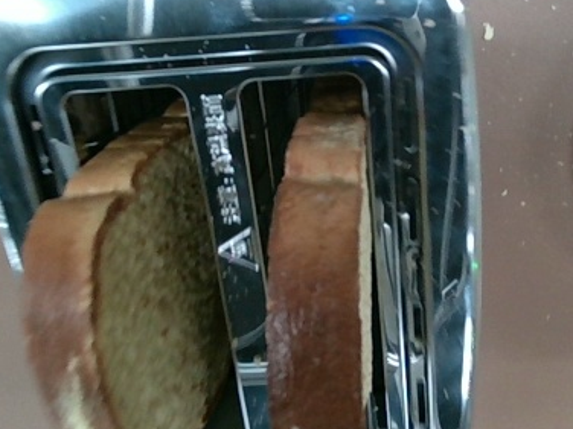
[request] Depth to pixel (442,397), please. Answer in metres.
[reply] About 0.209m.
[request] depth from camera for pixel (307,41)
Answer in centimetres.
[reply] About 16.2cm.
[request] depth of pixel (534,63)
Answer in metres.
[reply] 0.327m, roughly.
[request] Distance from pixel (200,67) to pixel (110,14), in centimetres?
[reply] Straight line: 2.7cm.
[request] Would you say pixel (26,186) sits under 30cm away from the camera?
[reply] Yes.
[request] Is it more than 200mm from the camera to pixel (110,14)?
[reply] No.
